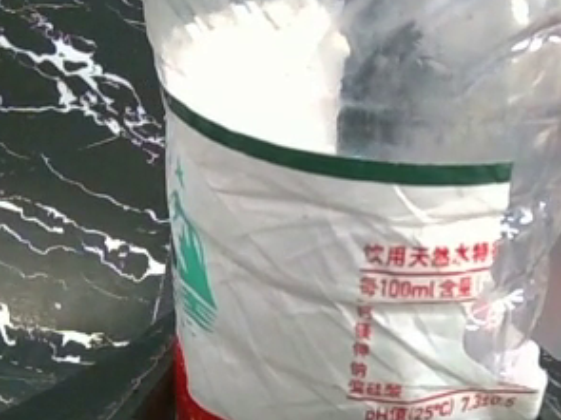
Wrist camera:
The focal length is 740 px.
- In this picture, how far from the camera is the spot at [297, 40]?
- about 67 millimetres
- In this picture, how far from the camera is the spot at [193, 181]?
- about 79 millimetres
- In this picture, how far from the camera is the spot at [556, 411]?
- about 87 millimetres
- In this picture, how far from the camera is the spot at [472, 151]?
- about 68 millimetres
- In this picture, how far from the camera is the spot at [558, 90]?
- about 68 millimetres
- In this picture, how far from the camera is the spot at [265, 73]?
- about 69 millimetres
